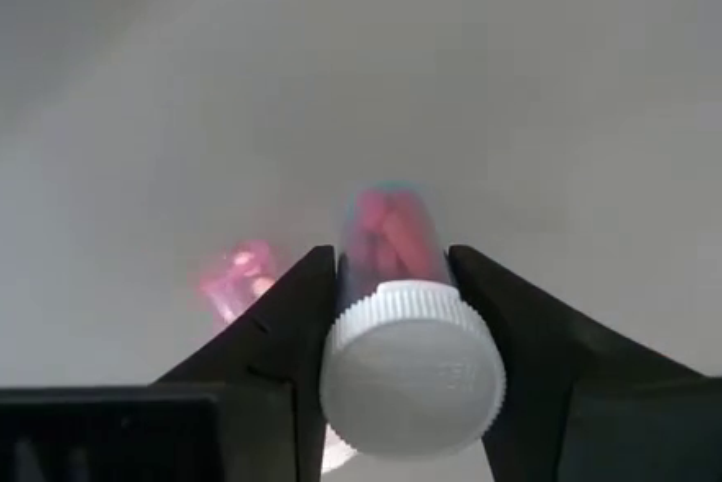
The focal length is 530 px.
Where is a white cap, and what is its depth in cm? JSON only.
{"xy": [413, 376], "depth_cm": 7.3}
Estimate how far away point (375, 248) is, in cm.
9.7
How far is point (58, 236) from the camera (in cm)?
17.2
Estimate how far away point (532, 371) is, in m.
0.069
